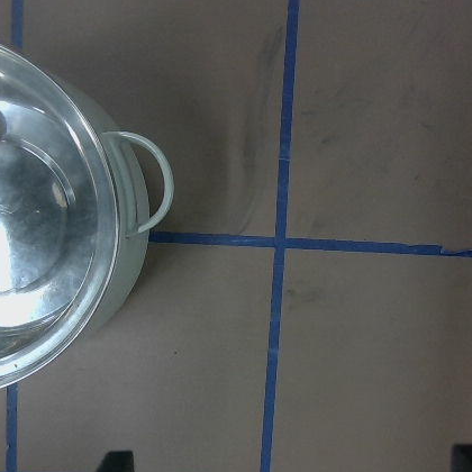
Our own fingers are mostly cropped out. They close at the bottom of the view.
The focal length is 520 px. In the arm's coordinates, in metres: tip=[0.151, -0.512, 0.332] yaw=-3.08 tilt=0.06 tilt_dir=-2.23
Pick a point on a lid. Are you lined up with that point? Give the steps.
Lid: pixel (3, 208)
Spot straight below the gripper: (251, 311)
Gap right in the picture ≈ -0.206 m
Gap up in the picture ≈ 0.097 m
Picture right, in the arm's axes = (cos(yaw), sin(yaw)) = (cos(-3.08), sin(-3.08)) = (-0.998, -0.062)
Picture up, in the arm's axes = (-sin(yaw), cos(yaw)) = (0.062, -0.998)
Move = gap right × picture right + gap up × picture up = -0.206 × (-0.998, -0.062) + 0.097 × (0.062, -0.998) = (0.212, -0.084) m
Target = tip + move = (0.151, -0.512) + (0.212, -0.084) = (0.363, -0.596) m
Distance to move = √(0.212² + (-0.084)²) = 0.228 m
Lined up (within 0.02 m)? 0.228 ≥ 0.02, so no
